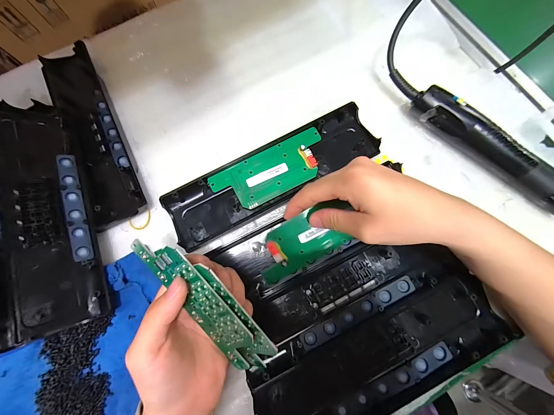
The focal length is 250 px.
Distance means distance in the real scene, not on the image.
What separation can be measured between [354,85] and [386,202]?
205mm

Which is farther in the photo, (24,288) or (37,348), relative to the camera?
(37,348)

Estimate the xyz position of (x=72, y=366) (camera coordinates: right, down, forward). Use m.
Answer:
(-0.201, 0.155, 0.239)

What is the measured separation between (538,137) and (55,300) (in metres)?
0.550

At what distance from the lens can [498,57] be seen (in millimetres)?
328

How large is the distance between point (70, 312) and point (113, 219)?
3.89 inches

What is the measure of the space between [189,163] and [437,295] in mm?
309

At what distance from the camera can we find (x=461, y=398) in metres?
0.983

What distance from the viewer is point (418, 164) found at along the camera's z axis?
29.7 cm

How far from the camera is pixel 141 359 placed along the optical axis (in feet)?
0.536

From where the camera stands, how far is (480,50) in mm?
336

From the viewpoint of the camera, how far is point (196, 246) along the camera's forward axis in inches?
10.62

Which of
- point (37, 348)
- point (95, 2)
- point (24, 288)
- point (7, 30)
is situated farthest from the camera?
point (95, 2)

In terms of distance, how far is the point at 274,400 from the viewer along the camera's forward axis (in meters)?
0.238

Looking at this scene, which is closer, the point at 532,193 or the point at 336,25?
the point at 532,193

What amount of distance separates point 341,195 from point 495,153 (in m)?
0.206

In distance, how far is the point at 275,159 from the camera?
0.283 metres

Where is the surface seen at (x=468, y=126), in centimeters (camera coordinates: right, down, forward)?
(20.3, -8.7, 26.6)

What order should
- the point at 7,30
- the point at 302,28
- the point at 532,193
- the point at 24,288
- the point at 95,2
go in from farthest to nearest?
1. the point at 95,2
2. the point at 7,30
3. the point at 302,28
4. the point at 532,193
5. the point at 24,288

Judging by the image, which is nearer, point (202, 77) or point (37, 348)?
point (37, 348)

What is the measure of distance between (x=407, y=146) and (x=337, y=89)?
0.372 ft

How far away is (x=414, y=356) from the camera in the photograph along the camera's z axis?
0.245 metres

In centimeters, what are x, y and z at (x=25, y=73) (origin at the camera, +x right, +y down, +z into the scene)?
(-34.3, -18.3, 32.8)
